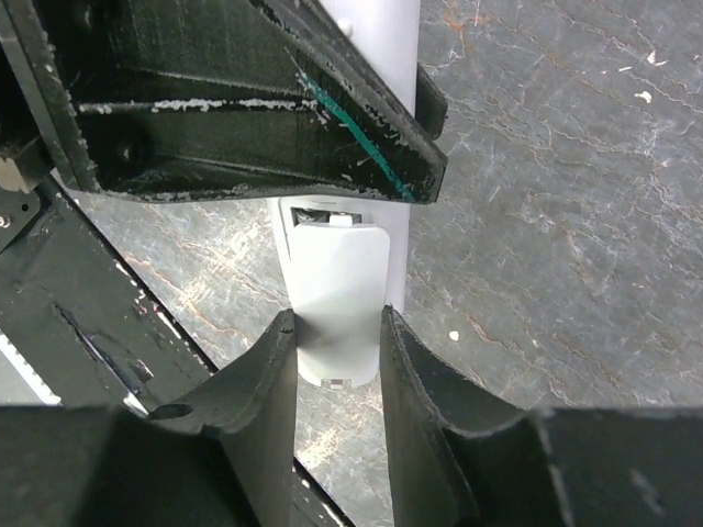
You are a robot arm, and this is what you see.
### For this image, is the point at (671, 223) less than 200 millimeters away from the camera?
Nope

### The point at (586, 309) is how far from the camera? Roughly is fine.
I'd estimate 325 millimeters.

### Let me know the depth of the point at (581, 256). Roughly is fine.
About 324 millimeters.

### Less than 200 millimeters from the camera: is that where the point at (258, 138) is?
Yep

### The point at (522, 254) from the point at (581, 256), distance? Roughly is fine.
~39 millimeters

